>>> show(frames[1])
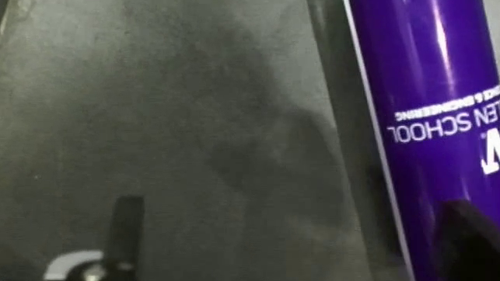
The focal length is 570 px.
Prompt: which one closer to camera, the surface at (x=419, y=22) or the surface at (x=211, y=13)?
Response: The surface at (x=419, y=22).

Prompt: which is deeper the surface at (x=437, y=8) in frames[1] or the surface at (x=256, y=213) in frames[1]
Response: The surface at (x=256, y=213) in frames[1].

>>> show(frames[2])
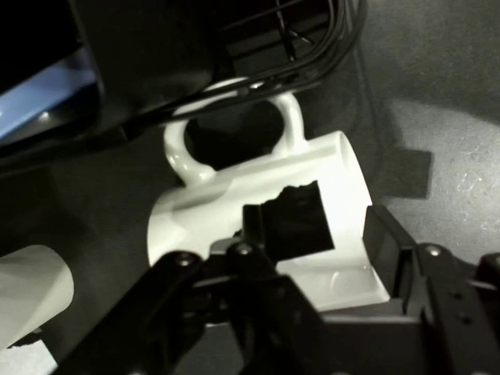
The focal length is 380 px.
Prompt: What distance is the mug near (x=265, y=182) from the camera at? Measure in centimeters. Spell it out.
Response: Eighteen centimetres.

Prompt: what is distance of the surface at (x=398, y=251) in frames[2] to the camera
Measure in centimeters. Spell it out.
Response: Thirteen centimetres.

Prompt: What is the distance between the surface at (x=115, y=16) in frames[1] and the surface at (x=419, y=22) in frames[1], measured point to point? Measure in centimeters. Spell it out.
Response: Thirteen centimetres.

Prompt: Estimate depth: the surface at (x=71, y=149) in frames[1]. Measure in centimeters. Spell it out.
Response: Twenty-five centimetres.

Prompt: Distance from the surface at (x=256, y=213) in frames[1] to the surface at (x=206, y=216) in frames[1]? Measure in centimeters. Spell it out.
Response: Two centimetres.

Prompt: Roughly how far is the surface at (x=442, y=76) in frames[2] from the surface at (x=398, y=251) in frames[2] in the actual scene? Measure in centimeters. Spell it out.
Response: Thirteen centimetres.

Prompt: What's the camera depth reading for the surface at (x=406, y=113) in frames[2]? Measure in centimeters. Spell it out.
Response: Twenty-two centimetres.

